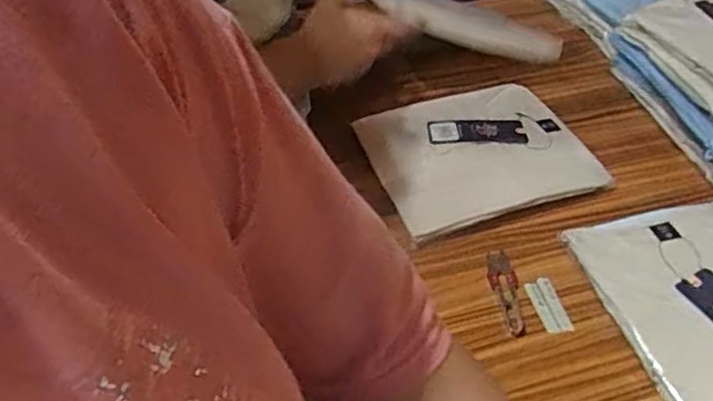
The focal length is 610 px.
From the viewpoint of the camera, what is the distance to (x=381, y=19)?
0.77 meters

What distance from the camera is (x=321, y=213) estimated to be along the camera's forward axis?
29.7 cm

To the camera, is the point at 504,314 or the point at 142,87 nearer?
the point at 142,87

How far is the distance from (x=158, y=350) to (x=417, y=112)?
626 mm

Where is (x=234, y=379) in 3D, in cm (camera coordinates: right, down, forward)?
(-4.3, 6.4, 21.9)

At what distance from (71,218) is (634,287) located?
1.775 ft

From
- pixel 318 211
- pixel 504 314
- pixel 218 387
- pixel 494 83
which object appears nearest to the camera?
pixel 218 387

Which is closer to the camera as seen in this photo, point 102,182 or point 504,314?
point 102,182

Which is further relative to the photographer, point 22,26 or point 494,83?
point 494,83

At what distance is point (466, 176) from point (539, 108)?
16.9 centimetres

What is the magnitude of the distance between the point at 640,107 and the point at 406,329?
0.64 metres

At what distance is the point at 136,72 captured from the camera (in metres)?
0.19

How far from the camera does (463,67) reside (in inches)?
35.46

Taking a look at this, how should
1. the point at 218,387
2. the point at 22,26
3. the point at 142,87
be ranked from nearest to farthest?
1. the point at 22,26
2. the point at 142,87
3. the point at 218,387

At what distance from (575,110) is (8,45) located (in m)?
0.76

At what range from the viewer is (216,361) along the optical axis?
21.4cm

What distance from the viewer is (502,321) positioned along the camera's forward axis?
22.94 inches

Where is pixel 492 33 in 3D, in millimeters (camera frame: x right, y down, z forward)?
(184, -224, 823)

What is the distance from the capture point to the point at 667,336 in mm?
534

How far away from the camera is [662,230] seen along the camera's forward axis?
0.63 m

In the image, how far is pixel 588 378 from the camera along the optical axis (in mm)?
537

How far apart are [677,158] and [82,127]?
0.74m

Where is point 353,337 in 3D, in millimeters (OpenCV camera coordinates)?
(-1, 73, 324)
